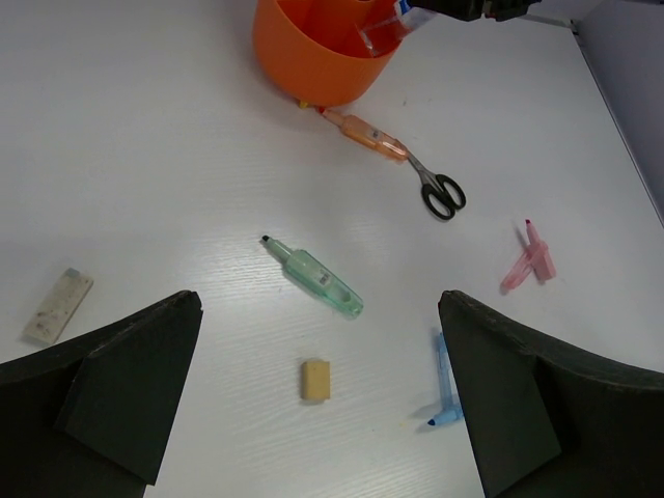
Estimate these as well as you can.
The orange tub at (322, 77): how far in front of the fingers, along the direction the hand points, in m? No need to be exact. 0.31 m or so.
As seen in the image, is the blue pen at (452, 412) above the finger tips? No.
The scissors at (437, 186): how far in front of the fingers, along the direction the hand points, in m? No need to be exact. 0.29 m or so.
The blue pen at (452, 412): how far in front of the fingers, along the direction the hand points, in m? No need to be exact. 0.04 m or so.
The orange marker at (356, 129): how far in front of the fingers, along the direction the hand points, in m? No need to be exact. 0.32 m or so.
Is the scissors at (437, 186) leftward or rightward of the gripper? For the scissors at (437, 186), it's right.
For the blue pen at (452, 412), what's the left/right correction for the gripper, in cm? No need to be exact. 12 cm right to line up with the blue pen at (452, 412).
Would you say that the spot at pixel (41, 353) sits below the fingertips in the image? Yes.
